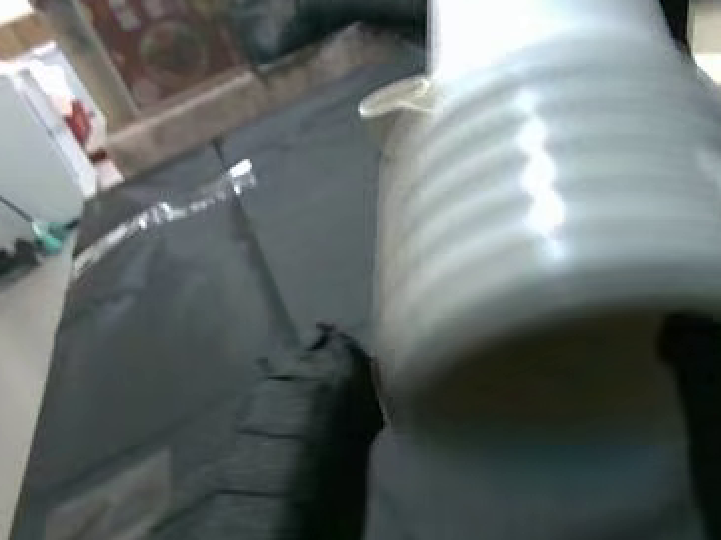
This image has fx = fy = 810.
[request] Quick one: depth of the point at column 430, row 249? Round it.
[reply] roughly 0.09 metres
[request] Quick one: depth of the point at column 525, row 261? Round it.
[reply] roughly 0.08 metres
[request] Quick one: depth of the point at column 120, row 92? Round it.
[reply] roughly 1.25 metres
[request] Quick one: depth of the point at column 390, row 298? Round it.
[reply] roughly 0.10 metres
